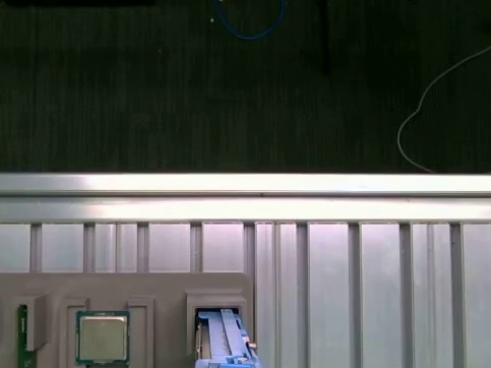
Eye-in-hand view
- To drag the holder block near (x=2, y=290) away from the centre of the photo, which way should it be pulled, left or right?
= left
- Suppose another picture is butted against this photo's left edge. Is the processor chip near (x=101, y=338) nearer that shared border than the opposite edge?
= yes
- In image pixel coordinates, with x growing rightward, does the holder block near (x=2, y=290) have a smaller x value than the disk?
= yes
- Switching sharp focus from the holder block near (x=2, y=290) to the disk, should the focus distance move nearer or farther?
= nearer
- In which direction, rightward or leftward from the camera, would a sideways sweep of the disk bring it into contact with the processor chip near (x=101, y=338)?
= leftward
- A time-of-flight sensor at the camera times light round trips. Which gives the shorter round trip: the holder block near (x=2, y=290) or the disk?
= the disk
